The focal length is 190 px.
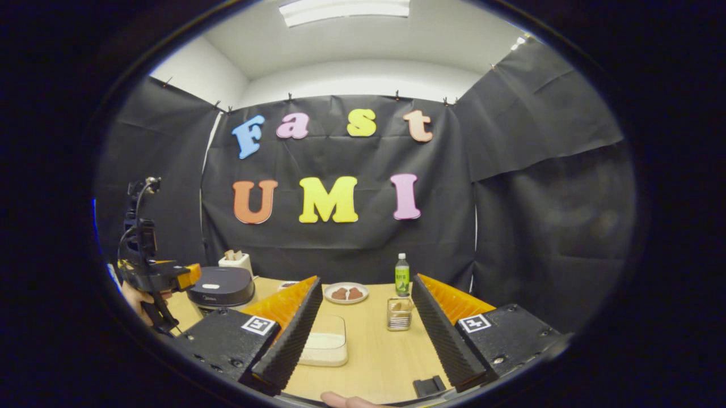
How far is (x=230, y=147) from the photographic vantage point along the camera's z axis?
40.28 inches

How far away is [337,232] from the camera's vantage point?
107.2 centimetres

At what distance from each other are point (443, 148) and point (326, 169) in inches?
32.60

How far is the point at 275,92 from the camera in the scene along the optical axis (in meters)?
1.312

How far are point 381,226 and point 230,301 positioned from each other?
0.897m

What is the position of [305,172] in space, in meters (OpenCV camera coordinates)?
(-0.365, -0.261, 1.110)

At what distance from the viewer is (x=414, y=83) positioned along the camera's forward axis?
1.394 m

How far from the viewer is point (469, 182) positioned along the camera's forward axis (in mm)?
1069

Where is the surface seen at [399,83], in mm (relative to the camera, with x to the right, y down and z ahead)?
(368, -1424, 1385)

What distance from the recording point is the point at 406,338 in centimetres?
40.1

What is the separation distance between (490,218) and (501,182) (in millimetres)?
255

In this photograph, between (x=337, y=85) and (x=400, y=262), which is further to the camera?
(x=337, y=85)

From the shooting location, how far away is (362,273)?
1035 millimetres

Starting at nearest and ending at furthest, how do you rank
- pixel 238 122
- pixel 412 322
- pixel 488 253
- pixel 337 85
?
pixel 412 322, pixel 488 253, pixel 238 122, pixel 337 85

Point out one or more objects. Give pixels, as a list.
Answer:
- wire chopstick holder (399, 314)

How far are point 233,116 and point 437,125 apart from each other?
1.664 meters

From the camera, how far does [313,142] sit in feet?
3.679

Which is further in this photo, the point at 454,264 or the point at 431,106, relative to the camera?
the point at 431,106
